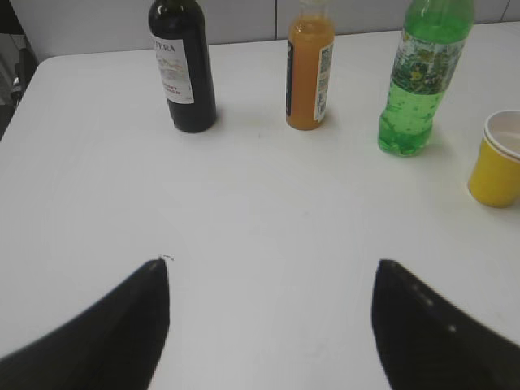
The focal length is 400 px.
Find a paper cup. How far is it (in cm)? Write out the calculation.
Pixel: (493, 184)
Edge pixels: (494, 114), (494, 206)
Size in the image = 206 - 114 = 92 px
Real size ~ 9.5 cm
Depth = focal length * real size / size in the image = 400 * 9.5 / 92 = 41.3 cm
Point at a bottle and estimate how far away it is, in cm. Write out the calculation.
Pixel: (437, 24)
Edge pixels: (393, 67), (449, 81)
Size in the image = sqrt((449 - 393)**2 + (81 - 67)**2) = 58 px
Real size ~ 5.4 cm
Depth = focal length * real size / size in the image = 400 * 5.4 / 58 = 37.2 cm
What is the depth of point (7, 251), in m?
0.39
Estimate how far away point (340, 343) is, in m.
0.33
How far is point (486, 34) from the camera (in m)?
0.68
